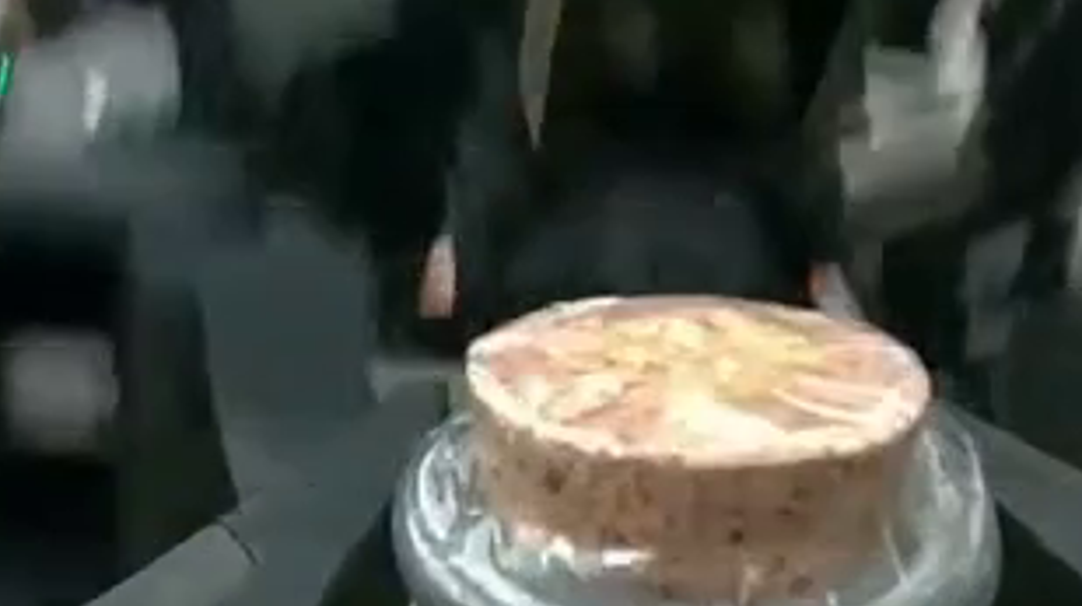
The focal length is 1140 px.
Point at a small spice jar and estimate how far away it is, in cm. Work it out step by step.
Location: (698, 523)
Endpoints: (404, 574), (996, 574)
Span in pixels = 996 - 404 = 592 px
True span ≈ 3.6 cm
Distance = focal length × true span / span in pixels = 1140 × 3.6 / 592 = 6.9 cm
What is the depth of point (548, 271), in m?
0.161
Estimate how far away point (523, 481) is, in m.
0.068
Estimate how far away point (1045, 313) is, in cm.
14.7
